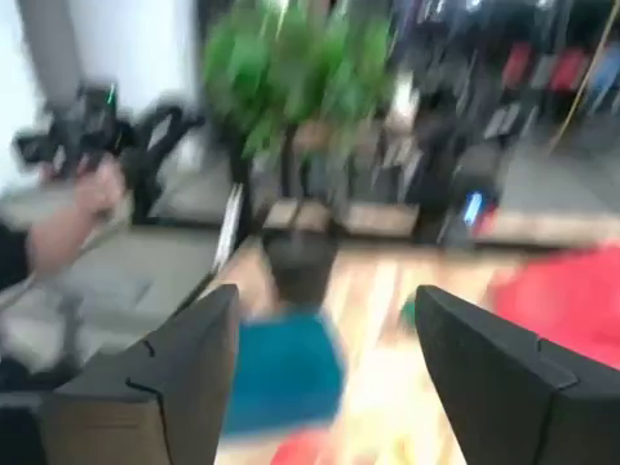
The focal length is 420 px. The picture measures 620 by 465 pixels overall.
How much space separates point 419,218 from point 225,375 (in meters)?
0.741

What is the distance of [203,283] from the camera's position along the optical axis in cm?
70.0

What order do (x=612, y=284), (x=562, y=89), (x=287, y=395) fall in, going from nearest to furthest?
(x=287, y=395), (x=612, y=284), (x=562, y=89)

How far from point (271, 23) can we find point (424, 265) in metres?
0.473

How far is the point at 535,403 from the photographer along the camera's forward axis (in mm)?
65

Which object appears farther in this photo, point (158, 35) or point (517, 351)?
point (158, 35)

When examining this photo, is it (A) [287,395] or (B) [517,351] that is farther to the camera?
(A) [287,395]

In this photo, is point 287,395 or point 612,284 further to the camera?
point 612,284

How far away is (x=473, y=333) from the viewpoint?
8.1 centimetres

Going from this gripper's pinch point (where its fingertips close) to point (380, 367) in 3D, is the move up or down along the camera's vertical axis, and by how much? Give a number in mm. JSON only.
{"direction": "down", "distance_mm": 147}

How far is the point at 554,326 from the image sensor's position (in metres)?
0.545

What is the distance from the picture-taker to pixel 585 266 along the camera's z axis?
0.620 metres

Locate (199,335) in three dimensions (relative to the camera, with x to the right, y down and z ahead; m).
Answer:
(-0.020, 0.019, 0.076)

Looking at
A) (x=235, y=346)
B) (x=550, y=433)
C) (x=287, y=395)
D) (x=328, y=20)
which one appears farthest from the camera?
(x=287, y=395)

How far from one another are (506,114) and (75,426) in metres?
0.634

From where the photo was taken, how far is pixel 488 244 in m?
0.753

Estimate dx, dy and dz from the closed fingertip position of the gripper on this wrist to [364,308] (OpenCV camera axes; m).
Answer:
(0.074, 0.094, 0.522)

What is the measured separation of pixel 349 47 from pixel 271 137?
15.3cm

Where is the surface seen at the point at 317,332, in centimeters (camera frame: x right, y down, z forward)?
(0.8, 12.0, 50.7)

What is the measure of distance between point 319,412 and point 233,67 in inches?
14.57

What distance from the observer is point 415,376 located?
0.505 metres

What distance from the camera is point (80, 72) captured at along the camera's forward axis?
3077 mm

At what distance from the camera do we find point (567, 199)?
3.066 metres

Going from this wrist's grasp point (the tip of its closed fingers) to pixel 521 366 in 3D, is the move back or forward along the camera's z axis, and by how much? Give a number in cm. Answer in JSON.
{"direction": "back", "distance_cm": 4.2}

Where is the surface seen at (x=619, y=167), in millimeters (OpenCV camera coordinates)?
(2631, -555, 3633)

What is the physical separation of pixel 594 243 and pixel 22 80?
9.789 ft

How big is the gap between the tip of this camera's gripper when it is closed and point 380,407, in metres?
0.401
